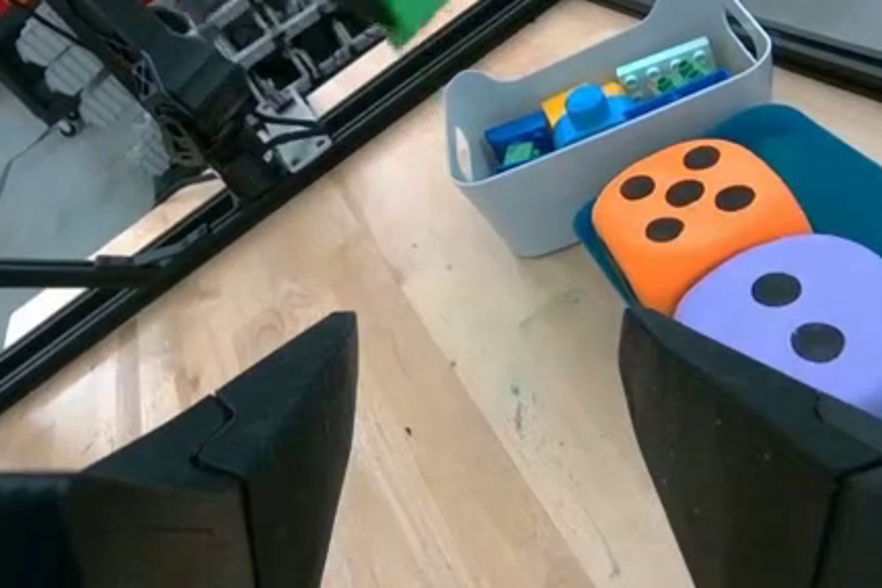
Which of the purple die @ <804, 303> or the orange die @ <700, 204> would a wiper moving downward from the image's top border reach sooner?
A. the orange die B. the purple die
A
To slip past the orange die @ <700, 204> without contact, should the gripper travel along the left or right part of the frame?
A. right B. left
B
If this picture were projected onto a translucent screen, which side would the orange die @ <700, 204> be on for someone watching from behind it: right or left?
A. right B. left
B
